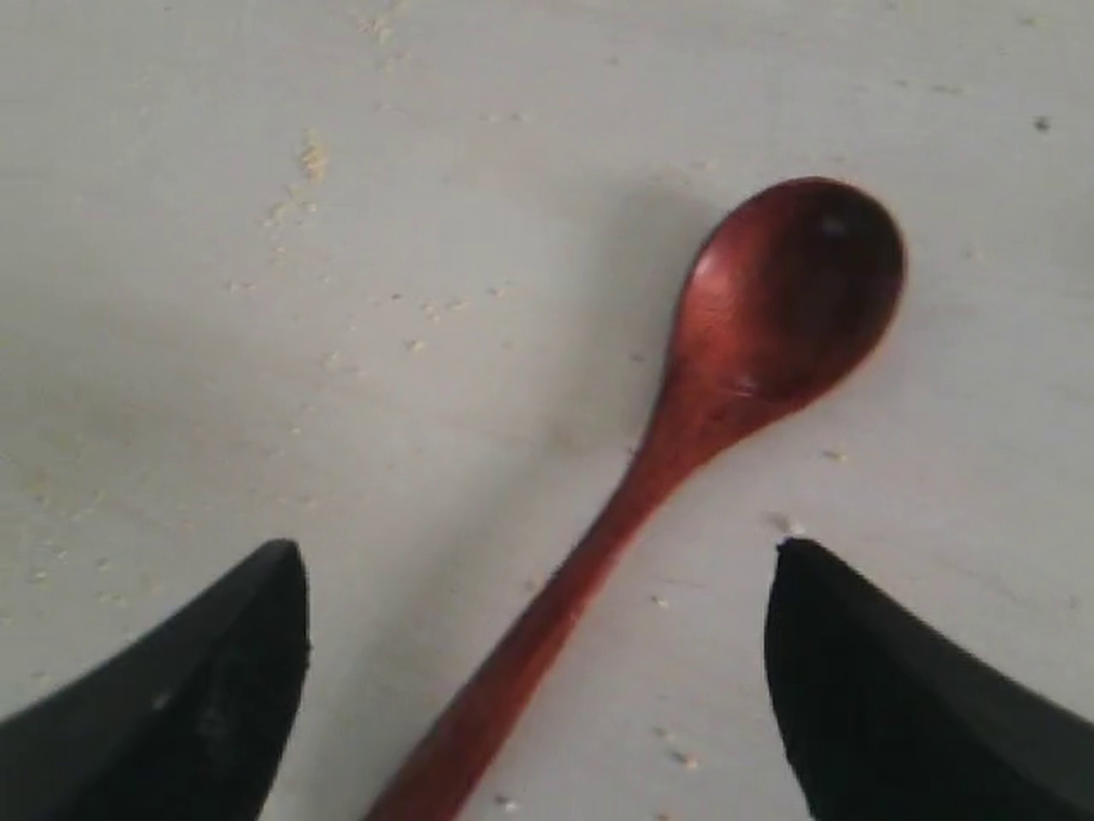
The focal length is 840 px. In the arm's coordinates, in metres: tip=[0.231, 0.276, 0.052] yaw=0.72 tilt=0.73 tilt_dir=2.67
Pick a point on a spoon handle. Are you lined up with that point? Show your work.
Spoon handle: at (450, 760)
Where the gripper would land, going straight down: (626, 617)
Error right in the image ≈ -0.036 m
Error up in the image ≈ -0.028 m
Image right, in the arm's axes = (cos(yaw), sin(yaw)) = (cos(0.72), sin(0.72)) = (0.752, 0.659)
Image up, in the arm's axes = (-sin(yaw), cos(yaw)) = (-0.659, 0.752)
Move = error right × image right + error up × image up = -0.036 × (0.752, 0.659) + (-0.028) × (-0.659, 0.752) = (-0.009, -0.045) m
Goal = tip + move = (0.231, 0.276) + (-0.009, -0.045) = (0.222, 0.231) m
Length of the move = √((-0.009)² + (-0.045)²) = 0.046 m
Lined up (within 0.02 m)? 0.046 ≥ 0.02, so no
